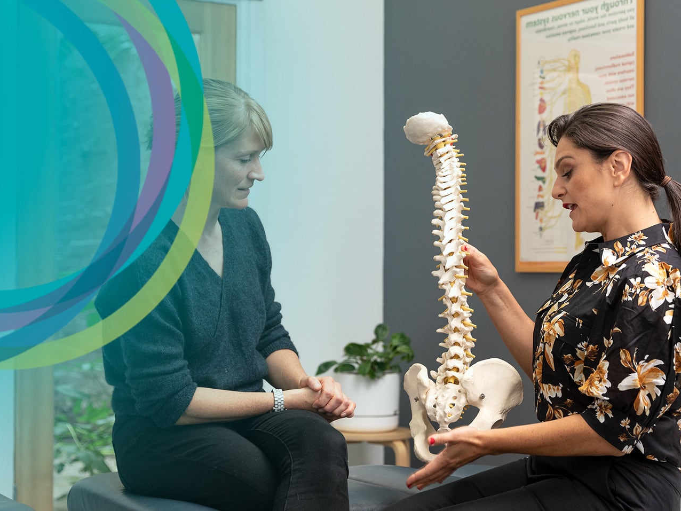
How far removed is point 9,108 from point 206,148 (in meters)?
0.49

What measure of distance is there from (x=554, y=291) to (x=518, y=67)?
4.81ft

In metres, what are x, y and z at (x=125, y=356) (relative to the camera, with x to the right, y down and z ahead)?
(-0.39, 0.18, 1.39)

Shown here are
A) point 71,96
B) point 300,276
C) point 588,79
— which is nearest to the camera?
point 71,96

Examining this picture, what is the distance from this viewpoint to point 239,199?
1537 mm

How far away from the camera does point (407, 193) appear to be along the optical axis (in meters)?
3.17

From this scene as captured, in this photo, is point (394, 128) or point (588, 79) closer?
point (588, 79)

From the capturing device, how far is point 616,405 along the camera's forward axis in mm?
1245

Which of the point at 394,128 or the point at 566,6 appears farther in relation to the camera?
the point at 394,128

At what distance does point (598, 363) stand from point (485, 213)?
1632 millimetres

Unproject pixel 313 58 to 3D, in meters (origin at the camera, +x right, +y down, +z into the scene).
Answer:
(-0.11, -0.78, 3.03)

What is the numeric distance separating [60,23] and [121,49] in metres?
0.19

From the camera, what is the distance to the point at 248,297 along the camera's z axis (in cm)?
157

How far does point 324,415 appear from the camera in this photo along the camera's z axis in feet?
4.96

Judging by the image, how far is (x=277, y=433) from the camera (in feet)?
4.62

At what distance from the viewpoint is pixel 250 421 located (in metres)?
1.46

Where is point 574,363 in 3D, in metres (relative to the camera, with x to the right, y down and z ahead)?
(0.41, 0.19, 1.34)

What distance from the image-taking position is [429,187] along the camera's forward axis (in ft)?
10.0

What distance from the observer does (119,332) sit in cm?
140

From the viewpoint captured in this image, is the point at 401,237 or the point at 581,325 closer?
the point at 581,325

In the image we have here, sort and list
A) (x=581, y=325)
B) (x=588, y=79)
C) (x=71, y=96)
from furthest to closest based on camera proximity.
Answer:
(x=588, y=79)
(x=71, y=96)
(x=581, y=325)

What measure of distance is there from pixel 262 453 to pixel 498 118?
1.82 m

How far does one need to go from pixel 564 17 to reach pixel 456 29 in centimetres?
48
